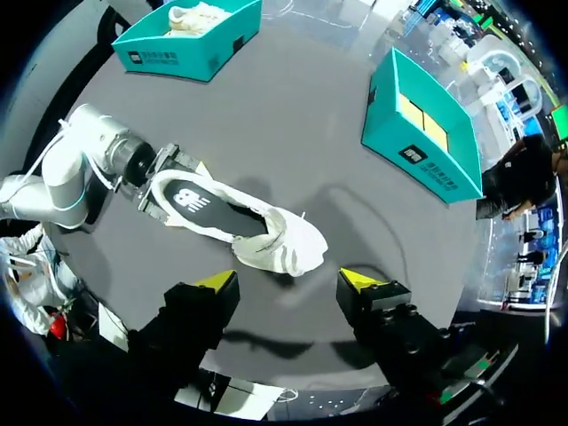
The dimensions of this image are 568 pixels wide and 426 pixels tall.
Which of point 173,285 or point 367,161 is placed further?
point 367,161

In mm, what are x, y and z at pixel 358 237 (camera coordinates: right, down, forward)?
(144, 68, 365)

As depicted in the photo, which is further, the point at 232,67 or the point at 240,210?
the point at 232,67

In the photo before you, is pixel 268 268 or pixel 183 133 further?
pixel 183 133

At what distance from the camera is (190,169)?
292mm

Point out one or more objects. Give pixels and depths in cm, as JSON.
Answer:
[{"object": "black insole", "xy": [200, 202], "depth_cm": 28.2}]

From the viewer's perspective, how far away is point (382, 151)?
38.5 cm

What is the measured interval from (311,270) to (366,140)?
0.302m

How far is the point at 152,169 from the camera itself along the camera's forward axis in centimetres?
25.1

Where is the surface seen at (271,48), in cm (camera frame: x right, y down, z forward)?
(-5.0, -45.4, 40.6)

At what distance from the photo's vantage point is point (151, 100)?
12.83 inches

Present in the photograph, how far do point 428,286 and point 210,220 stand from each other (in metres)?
0.567

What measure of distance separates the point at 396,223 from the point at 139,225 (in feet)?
1.833

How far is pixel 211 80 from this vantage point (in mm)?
360

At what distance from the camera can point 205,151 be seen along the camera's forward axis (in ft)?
1.101

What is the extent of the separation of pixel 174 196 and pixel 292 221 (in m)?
0.192

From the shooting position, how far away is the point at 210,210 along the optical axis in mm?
288

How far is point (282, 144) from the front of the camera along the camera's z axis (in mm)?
365
